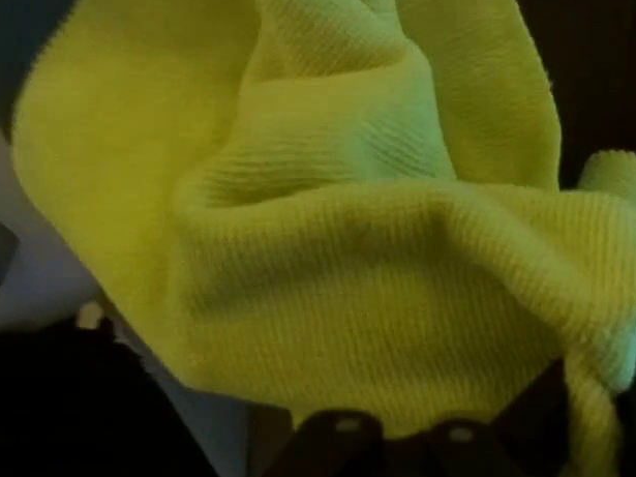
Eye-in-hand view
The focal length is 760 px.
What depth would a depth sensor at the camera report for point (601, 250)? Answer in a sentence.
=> The range from the camera to point (601, 250) is 14 cm.
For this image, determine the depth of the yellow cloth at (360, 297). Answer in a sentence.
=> Looking through the camera, the yellow cloth at (360, 297) is about 16 cm away.
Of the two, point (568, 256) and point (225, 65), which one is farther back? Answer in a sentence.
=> Between point (568, 256) and point (225, 65), the more distant from the lens is point (225, 65).
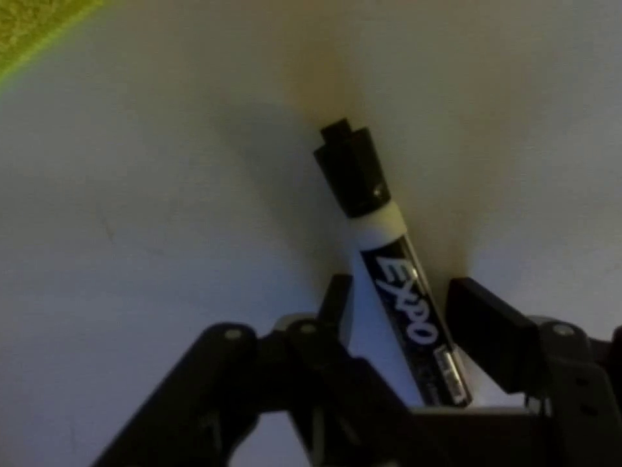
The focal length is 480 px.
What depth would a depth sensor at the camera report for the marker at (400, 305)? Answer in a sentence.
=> The range from the camera to the marker at (400, 305) is 15 cm.
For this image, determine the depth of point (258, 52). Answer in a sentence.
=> Looking through the camera, point (258, 52) is about 15 cm away.
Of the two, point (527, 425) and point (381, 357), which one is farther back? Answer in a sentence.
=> Between point (527, 425) and point (381, 357), the more distant from the lens is point (381, 357).
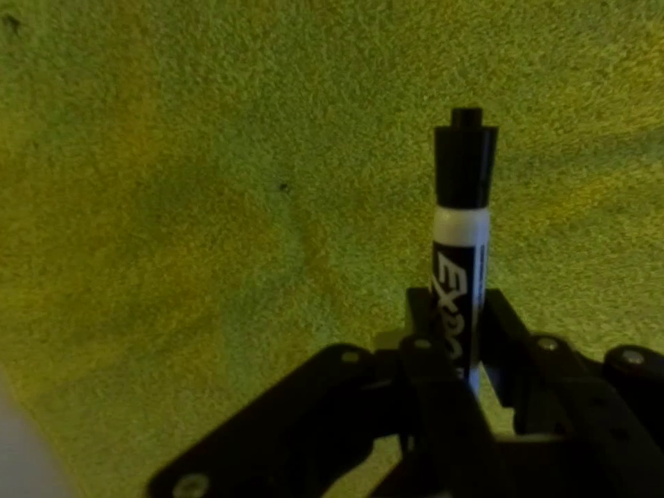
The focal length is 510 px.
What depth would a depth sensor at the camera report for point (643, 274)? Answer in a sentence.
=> The range from the camera to point (643, 274) is 22 cm.
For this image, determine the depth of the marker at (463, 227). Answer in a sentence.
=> Looking through the camera, the marker at (463, 227) is about 14 cm away.
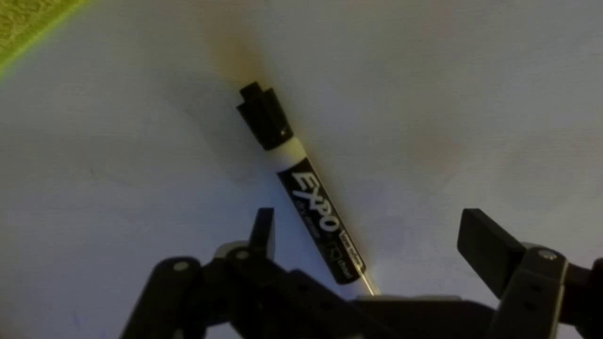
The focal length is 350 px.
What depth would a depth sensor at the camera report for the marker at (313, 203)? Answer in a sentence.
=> The range from the camera to the marker at (313, 203) is 16 cm.
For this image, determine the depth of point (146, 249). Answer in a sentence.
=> Looking through the camera, point (146, 249) is about 18 cm away.
